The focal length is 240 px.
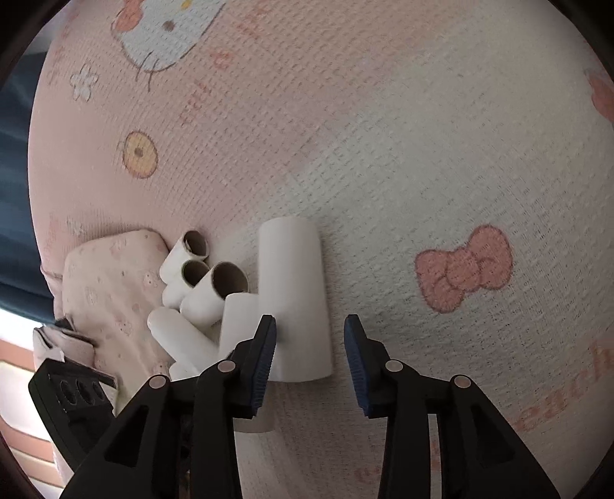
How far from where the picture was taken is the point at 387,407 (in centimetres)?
6.1

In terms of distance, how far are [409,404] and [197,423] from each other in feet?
0.20

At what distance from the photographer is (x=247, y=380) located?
0.241 feet

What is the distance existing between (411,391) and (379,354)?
0.080ft

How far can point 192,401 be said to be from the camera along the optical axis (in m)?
0.06

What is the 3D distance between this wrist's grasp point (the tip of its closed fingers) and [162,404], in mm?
90

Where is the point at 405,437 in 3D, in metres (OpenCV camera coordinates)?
(0.026, 0.046, 0.043)

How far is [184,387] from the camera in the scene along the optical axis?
6.5 cm

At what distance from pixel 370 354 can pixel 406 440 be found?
1.67 inches

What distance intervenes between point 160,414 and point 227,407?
2.2cm

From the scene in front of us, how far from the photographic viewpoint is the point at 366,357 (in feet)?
0.27

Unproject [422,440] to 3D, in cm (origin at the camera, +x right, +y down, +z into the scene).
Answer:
(3.0, 4.7, 4.1)

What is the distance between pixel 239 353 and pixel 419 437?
7.4 cm

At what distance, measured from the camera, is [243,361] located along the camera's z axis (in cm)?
8.3

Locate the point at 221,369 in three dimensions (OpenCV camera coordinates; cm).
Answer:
(-3.0, 4.0, 7.5)

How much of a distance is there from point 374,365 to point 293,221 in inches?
4.85

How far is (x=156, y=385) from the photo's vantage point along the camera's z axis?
0.198 feet

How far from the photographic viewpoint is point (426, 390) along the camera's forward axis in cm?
6.1

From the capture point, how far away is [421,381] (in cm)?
6.4
